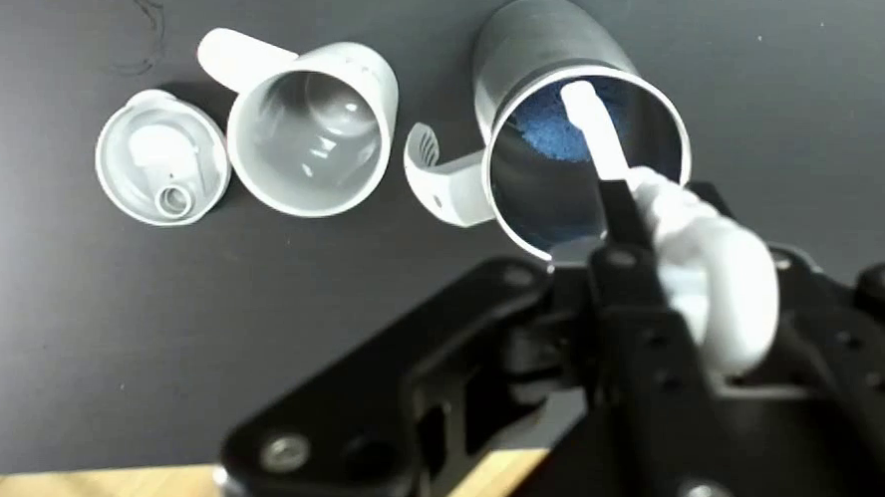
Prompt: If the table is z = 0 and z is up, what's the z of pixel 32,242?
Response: Approx. 0.000 metres

